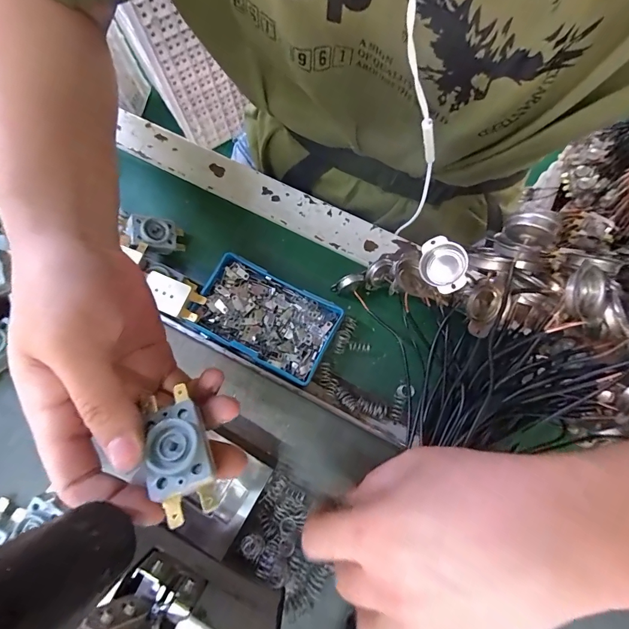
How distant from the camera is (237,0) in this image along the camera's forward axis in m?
0.243

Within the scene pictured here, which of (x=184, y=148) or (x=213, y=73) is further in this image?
(x=213, y=73)

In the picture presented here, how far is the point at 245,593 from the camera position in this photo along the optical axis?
22.1 cm

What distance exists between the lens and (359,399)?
1.006 feet

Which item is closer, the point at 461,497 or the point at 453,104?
the point at 461,497

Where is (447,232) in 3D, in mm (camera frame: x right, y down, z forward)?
(132, -82, 371)

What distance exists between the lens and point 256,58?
0.296 meters

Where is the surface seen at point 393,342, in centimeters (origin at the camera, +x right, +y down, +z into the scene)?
(6.8, 2.4, 32.3)

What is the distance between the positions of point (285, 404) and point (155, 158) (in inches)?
10.53

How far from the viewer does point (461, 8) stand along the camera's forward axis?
0.585ft

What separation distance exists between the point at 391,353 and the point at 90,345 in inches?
9.18

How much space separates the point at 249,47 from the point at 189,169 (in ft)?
0.397

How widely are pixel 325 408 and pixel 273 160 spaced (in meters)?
0.267

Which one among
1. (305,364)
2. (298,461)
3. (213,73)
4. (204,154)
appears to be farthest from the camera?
(213,73)

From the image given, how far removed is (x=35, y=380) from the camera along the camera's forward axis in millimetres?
156

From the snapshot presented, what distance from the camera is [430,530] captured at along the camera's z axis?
16.1 centimetres

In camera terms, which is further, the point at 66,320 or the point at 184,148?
the point at 184,148

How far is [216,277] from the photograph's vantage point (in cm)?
31.5

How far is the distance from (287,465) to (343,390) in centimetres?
7.3

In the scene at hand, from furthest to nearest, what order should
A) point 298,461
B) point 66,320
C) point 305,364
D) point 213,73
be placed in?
1. point 213,73
2. point 305,364
3. point 298,461
4. point 66,320

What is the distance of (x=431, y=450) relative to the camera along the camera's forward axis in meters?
0.195

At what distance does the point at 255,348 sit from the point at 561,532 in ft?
0.741

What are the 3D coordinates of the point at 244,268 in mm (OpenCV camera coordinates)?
(-61, -40, 319)
